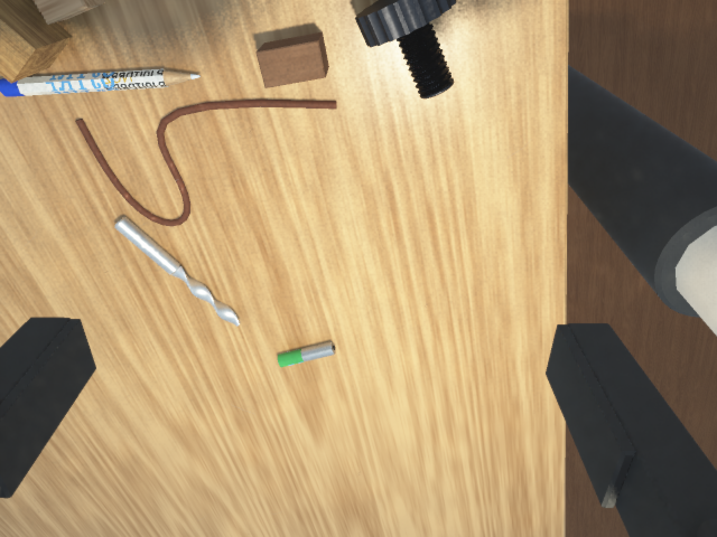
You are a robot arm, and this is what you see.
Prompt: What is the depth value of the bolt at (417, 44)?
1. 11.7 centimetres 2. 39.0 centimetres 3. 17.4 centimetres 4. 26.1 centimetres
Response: 4. 26.1 centimetres

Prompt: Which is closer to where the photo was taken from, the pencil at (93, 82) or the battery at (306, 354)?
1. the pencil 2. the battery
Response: 1. the pencil

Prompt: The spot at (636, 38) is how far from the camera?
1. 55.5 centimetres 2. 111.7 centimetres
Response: 2. 111.7 centimetres

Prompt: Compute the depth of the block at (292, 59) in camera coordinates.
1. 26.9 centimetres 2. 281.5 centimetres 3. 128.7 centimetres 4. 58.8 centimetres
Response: 1. 26.9 centimetres

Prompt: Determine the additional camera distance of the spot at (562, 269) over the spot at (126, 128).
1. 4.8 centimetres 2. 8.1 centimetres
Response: 1. 4.8 centimetres

